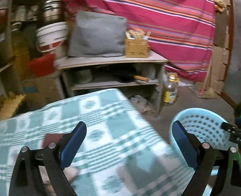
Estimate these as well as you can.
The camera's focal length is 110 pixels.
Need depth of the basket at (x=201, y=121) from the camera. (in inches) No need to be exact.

13 in

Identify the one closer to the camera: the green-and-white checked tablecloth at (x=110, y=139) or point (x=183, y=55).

the green-and-white checked tablecloth at (x=110, y=139)

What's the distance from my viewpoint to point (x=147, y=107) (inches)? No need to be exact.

42 in

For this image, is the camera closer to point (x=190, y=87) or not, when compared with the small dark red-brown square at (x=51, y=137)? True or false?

false

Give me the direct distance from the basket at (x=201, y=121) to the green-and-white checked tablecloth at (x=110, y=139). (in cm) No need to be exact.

34 cm

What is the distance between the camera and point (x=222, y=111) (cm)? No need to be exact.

95 cm

